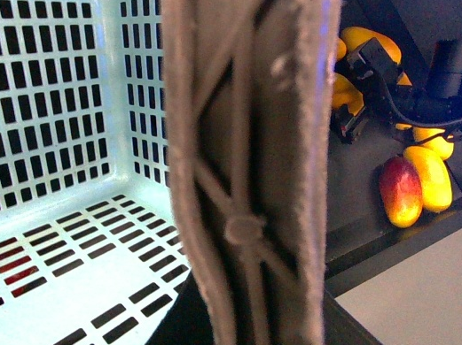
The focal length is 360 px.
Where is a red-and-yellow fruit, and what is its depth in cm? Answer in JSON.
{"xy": [399, 190], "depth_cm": 58.1}
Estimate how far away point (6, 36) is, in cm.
26.1
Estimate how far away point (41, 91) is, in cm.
28.6
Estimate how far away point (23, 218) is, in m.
0.30
